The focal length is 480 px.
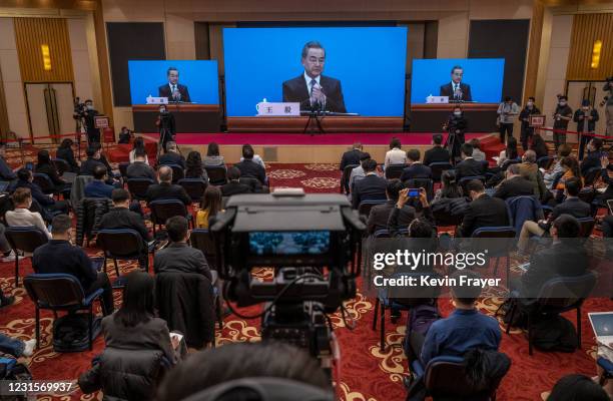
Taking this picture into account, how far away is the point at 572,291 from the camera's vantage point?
144 inches

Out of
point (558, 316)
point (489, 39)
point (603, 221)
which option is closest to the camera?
point (558, 316)

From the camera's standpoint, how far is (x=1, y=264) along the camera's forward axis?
5824mm

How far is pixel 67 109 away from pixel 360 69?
358 inches

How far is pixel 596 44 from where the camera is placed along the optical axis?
13.6 m

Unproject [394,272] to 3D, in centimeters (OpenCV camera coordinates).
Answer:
(77, 63, 425)

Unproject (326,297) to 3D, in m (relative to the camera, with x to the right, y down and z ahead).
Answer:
(0.07, 0.33, 1.62)

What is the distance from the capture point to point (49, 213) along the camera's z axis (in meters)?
6.33

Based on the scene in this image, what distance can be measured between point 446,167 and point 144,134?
8814mm

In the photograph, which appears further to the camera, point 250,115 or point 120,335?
point 250,115

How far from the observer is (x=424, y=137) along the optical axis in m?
12.5

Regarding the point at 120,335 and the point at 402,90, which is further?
the point at 402,90

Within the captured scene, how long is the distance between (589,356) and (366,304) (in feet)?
6.36

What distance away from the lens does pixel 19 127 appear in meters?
14.6

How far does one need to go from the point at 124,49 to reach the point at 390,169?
956 cm

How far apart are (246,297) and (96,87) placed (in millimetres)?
14308

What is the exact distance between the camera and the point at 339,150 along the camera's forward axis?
444 inches

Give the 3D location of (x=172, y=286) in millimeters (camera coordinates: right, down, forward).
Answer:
(-945, 605, 3402)

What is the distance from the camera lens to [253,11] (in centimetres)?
1316

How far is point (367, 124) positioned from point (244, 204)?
1222cm

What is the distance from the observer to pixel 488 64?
12570mm

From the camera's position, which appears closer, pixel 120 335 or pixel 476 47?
pixel 120 335

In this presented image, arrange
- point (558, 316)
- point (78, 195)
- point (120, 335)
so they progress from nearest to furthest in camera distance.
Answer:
1. point (120, 335)
2. point (558, 316)
3. point (78, 195)
